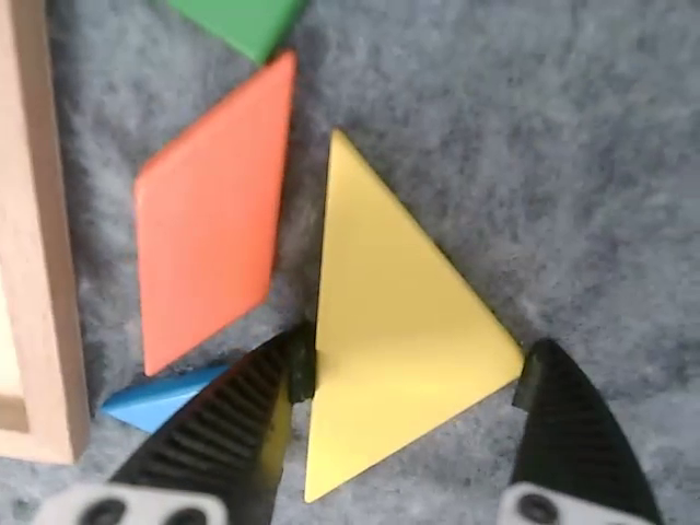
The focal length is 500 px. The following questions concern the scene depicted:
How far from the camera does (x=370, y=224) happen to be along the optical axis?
0.099 metres

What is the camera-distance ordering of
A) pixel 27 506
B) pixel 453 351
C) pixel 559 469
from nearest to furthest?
pixel 559 469, pixel 453 351, pixel 27 506

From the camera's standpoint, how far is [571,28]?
0.290 feet

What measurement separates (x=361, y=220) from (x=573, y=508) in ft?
0.194

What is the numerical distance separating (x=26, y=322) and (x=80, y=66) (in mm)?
56

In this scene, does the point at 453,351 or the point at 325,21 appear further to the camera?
the point at 453,351

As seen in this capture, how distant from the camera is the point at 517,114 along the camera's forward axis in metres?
0.095

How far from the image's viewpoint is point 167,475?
3.17 inches

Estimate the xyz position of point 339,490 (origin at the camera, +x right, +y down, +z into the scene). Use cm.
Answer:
(-0.1, 6.8, 14.6)

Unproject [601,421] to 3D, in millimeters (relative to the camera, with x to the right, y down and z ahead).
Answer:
(47, 30, 91)

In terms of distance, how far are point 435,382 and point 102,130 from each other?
9.0cm

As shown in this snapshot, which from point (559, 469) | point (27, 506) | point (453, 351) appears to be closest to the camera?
point (559, 469)

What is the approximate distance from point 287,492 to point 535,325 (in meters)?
0.087

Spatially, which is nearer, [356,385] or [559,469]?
[559,469]

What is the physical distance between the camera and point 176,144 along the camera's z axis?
0.092m

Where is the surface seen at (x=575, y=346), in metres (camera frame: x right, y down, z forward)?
(0.055, 0.021, 0.119)

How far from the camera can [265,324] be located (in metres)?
0.120

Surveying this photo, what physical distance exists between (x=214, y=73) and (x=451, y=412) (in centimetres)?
9.2

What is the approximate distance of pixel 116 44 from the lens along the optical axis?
0.092 m

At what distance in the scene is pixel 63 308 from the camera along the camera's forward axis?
4.40 inches

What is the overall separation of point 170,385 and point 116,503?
0.052 meters

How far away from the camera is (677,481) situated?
5.47 inches

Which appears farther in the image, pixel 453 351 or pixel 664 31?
pixel 453 351
